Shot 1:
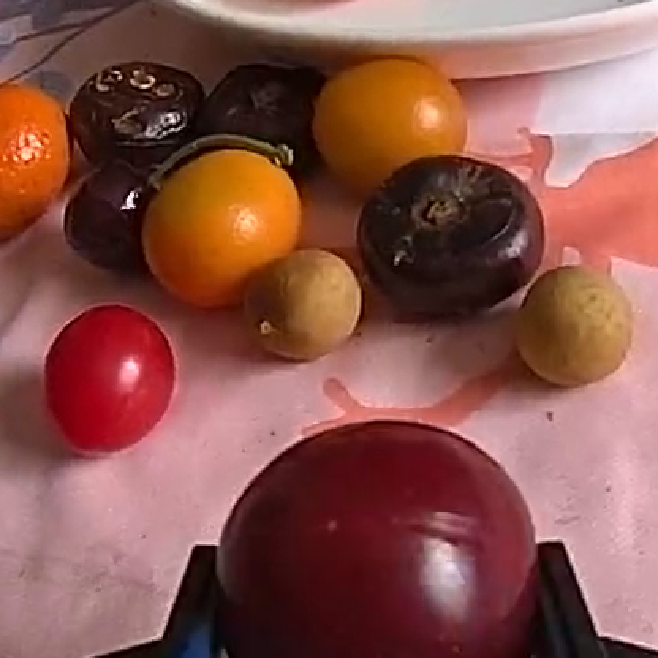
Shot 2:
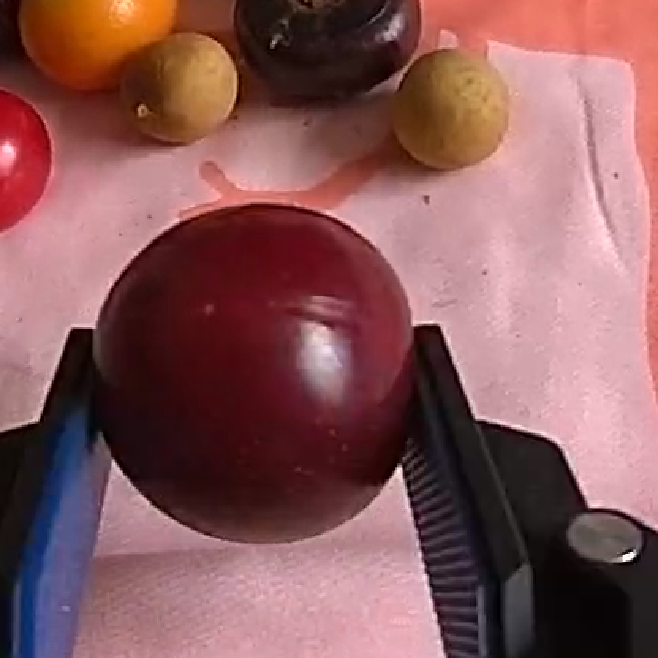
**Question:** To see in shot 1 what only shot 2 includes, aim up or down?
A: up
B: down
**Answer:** B

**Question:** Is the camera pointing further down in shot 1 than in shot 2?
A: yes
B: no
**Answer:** B

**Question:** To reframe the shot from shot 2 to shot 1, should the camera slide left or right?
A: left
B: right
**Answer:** A

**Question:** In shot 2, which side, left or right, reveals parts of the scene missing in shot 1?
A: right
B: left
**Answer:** A

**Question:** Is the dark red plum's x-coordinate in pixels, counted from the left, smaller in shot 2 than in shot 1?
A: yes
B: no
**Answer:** A

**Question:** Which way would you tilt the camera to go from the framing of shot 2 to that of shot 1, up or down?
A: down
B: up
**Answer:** B

